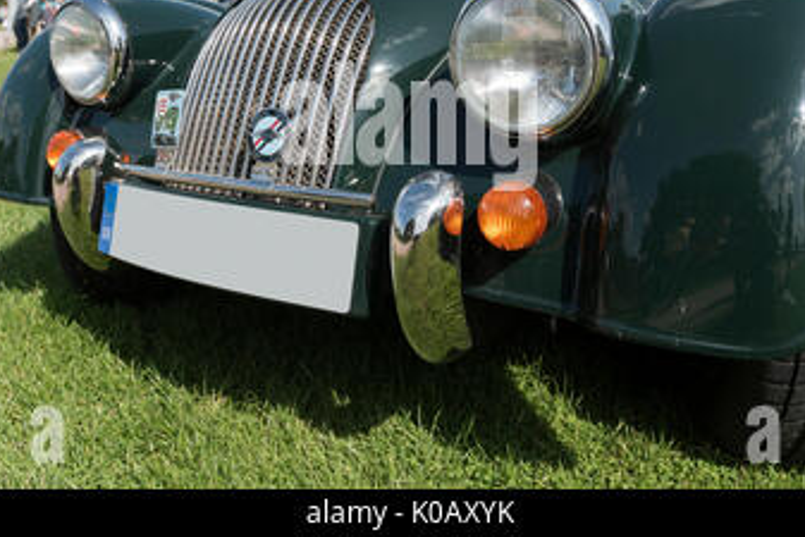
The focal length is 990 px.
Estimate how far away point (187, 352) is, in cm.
223.9
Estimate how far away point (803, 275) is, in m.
1.436
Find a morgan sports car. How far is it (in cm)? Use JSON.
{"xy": [526, 139], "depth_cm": 161.1}
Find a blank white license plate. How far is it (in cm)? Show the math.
Location: (232, 247)
Edges: (103, 218), (352, 273)
Apparent size = sqrt((352 - 103)**2 + (273 - 218)**2) = 255 px
Actual size ~ 45.2 cm
Depth = focal length * actual size / apparent size = 990 * 45.2 / 255 = 175.5 cm
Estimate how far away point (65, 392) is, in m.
2.061
